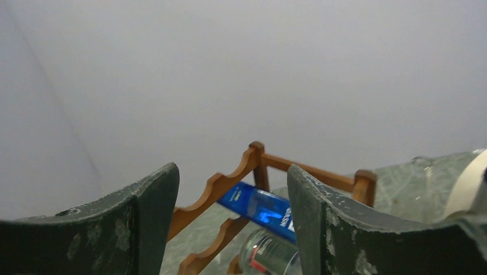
Horizontally, is the gripper to the left or right of the bottle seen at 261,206 in the frame?
Answer: left
The rack seen at 359,185: move left or right to align with the gripper?
Answer: left
